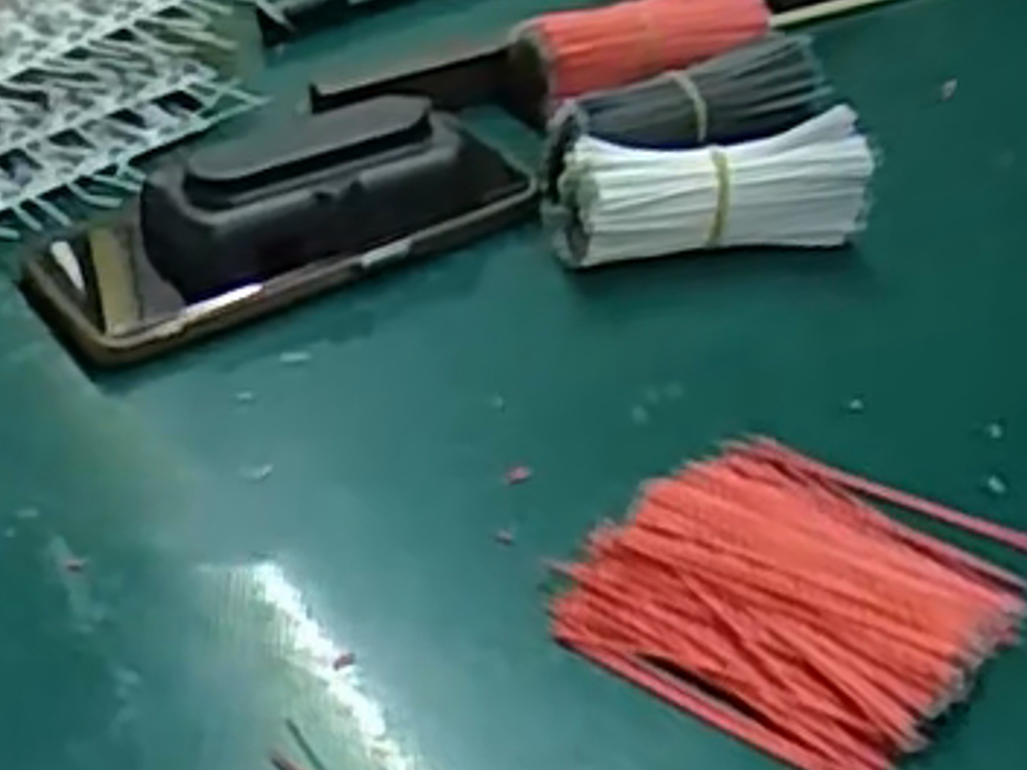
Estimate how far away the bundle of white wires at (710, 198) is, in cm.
53.5
